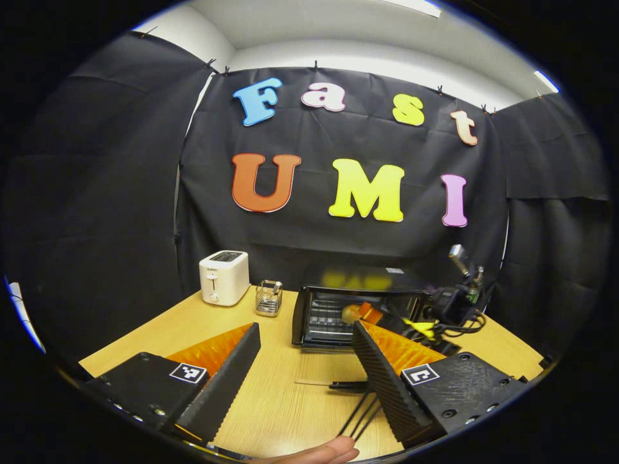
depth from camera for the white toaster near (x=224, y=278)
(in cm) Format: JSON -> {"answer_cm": 54.4}
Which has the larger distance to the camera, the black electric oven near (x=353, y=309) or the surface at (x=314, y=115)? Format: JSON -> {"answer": "surface at (x=314, y=115)"}
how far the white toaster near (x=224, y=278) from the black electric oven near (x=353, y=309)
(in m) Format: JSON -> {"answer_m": 0.370}
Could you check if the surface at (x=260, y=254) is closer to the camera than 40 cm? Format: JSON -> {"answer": false}
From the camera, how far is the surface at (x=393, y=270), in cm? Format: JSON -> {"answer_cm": 55.1}
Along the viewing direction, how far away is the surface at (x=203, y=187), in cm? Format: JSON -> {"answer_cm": 81.0}
